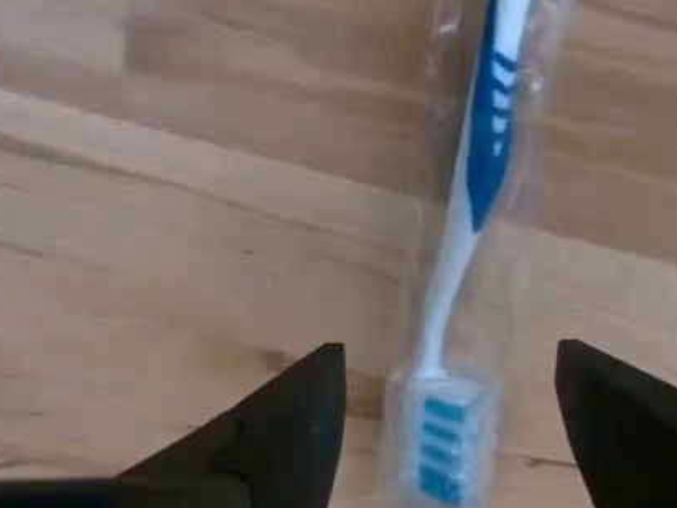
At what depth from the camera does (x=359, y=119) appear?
11.2 centimetres

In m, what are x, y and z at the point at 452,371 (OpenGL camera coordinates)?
(0.026, -0.026, -0.117)

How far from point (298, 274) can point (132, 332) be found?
4.4cm

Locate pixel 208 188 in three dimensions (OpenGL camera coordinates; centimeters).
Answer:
(-2.8, 1.4, -12.1)

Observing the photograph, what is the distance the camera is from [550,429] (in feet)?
0.41

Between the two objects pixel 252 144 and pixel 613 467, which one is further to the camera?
pixel 252 144

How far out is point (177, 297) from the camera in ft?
0.43

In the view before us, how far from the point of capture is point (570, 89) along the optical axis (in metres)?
0.10

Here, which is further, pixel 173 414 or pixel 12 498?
pixel 173 414

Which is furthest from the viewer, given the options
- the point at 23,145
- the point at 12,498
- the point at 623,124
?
the point at 23,145

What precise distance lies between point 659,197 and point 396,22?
66mm

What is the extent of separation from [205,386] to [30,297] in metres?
0.04

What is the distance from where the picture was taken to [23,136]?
124 mm

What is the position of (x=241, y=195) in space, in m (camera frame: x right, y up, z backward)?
(-0.021, 0.013, -0.121)

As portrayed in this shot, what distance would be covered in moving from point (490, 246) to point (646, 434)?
5.5 centimetres

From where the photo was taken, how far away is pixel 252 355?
13.2 cm

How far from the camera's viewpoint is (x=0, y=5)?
0.12 m

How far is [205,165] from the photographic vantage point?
0.12 meters

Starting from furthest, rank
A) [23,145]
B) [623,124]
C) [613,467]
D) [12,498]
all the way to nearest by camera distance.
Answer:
1. [23,145]
2. [623,124]
3. [613,467]
4. [12,498]

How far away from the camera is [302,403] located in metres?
0.08

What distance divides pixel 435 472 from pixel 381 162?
70 mm

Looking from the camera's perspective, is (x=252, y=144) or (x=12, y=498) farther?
(x=252, y=144)

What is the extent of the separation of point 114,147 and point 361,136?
5.3 centimetres
